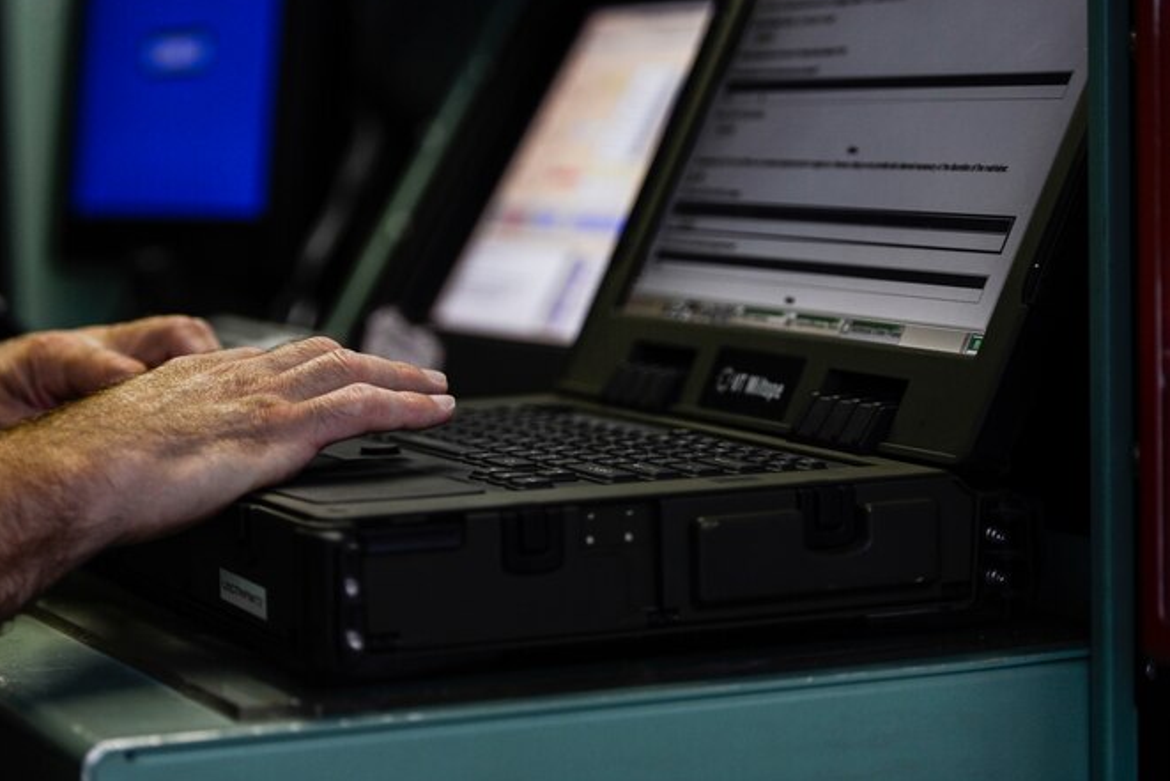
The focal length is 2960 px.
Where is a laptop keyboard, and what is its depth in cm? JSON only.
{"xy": [588, 448], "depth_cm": 147.1}
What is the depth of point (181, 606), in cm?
146.7
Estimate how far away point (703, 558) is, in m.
1.351
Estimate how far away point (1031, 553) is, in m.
1.437
